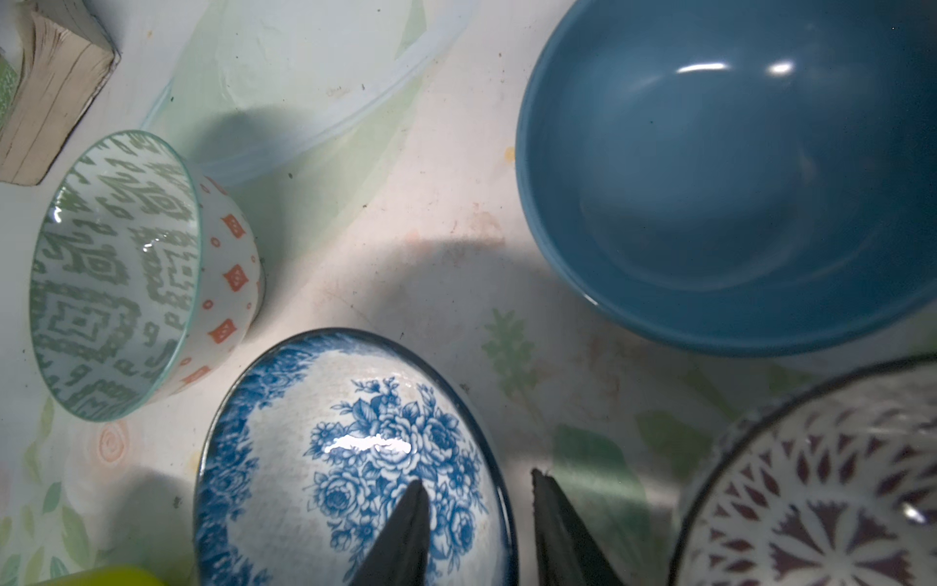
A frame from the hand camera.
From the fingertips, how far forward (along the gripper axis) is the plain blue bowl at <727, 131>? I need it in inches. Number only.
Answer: 2.8
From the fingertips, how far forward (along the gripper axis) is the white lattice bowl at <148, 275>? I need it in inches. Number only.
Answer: 4.1
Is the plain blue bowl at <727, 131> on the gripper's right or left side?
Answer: right
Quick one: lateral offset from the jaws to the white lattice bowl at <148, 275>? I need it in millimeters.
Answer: left 180
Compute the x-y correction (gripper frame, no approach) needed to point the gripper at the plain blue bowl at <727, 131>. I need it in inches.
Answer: right 3.6; up 3.4
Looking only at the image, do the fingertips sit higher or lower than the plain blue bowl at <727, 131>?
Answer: lower
